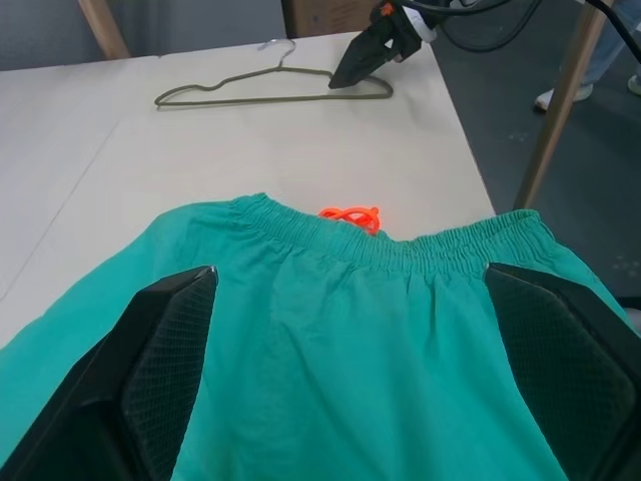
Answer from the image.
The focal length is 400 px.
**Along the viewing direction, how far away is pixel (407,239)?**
about 28.6 cm

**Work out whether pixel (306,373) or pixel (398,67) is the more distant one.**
pixel (398,67)

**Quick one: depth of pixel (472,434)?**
about 18.3 cm

